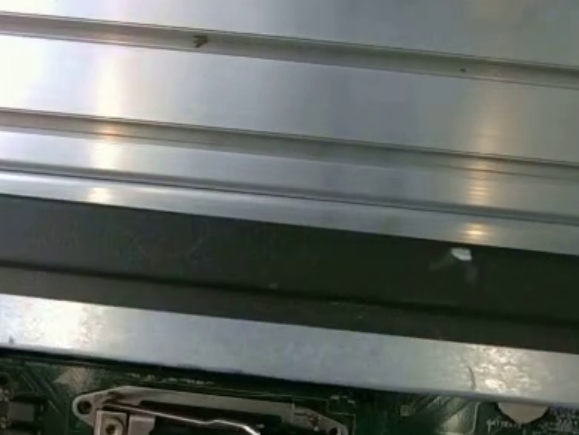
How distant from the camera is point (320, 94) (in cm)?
24.9

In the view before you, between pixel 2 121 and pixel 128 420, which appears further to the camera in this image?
pixel 2 121

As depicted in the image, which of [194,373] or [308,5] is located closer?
[194,373]

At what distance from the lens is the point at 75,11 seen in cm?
24.4

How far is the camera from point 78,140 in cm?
24.4

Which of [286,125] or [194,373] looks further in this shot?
[286,125]

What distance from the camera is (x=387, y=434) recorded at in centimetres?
22.3

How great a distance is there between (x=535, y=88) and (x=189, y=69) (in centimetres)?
14.5

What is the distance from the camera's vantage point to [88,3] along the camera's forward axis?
0.245 meters

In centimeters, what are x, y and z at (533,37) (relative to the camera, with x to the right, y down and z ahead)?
(10.2, -7.5, 25.2)

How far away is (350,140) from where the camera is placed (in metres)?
0.249

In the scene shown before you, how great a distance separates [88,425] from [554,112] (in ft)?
0.744

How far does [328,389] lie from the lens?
0.727ft

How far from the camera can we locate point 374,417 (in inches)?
8.77

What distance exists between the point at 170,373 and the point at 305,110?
119 millimetres

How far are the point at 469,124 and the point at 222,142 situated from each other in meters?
0.104

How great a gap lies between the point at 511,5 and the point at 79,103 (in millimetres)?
186

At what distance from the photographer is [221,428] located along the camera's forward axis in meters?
0.216

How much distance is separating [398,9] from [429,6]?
0.013 meters

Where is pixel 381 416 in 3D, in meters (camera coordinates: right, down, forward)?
(0.035, 0.075, 0.223)

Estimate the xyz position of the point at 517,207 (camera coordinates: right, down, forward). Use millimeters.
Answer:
(94, -4, 248)
